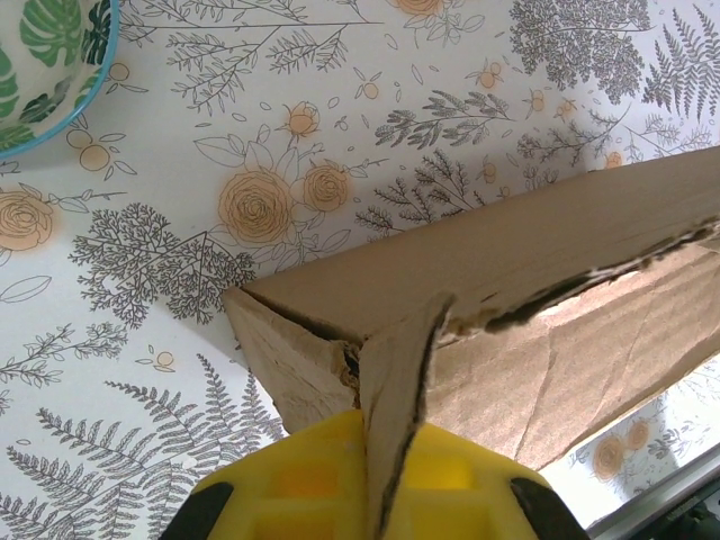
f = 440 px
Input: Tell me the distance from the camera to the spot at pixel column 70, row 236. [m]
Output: 0.201
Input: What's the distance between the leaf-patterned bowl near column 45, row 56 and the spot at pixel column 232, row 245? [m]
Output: 0.112
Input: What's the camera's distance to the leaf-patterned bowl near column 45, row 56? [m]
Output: 0.183
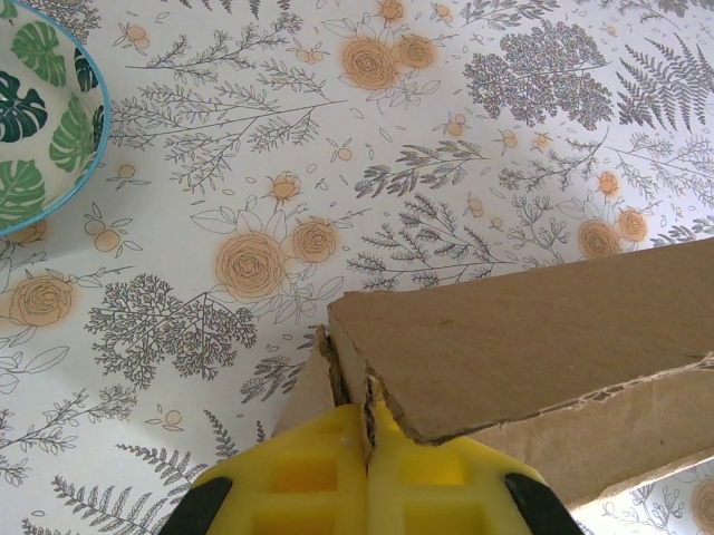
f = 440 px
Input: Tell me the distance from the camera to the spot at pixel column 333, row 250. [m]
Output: 0.272
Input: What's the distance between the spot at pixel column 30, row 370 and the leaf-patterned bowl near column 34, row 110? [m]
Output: 0.136
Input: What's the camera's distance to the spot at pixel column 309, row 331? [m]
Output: 0.255
